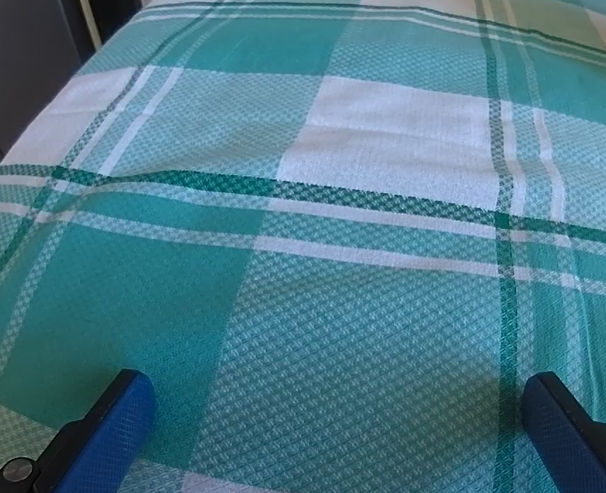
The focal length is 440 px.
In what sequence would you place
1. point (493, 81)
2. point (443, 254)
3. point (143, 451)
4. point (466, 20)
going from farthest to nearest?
1. point (466, 20)
2. point (493, 81)
3. point (443, 254)
4. point (143, 451)

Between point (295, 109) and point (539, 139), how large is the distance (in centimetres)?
10.6

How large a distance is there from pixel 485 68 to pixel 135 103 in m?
0.176

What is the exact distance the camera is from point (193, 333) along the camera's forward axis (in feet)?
0.400

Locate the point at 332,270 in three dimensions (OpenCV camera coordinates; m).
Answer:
(0.009, 0.007, 0.131)

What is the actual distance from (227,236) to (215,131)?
0.056m

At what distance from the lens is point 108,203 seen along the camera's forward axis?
154mm

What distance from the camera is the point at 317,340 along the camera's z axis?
0.118 m

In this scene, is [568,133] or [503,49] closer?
[568,133]

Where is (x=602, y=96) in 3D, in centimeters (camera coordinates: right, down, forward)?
(16.1, -8.3, 18.7)

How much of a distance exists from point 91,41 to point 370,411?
77.2 cm

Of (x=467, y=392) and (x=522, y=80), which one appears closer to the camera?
(x=467, y=392)

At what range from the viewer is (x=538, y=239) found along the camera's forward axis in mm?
134

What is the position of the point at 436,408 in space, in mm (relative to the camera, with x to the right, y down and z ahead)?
(34, 42, 104)

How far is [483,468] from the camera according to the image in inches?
3.68

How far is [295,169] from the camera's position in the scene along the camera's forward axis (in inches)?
6.20

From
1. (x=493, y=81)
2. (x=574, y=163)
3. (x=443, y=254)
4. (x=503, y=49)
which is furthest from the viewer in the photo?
(x=503, y=49)

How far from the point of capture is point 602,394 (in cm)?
10.0

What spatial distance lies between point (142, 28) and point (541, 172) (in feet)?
0.826

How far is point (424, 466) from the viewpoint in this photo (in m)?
0.095

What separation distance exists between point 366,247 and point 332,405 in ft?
0.169

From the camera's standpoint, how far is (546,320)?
4.55 inches
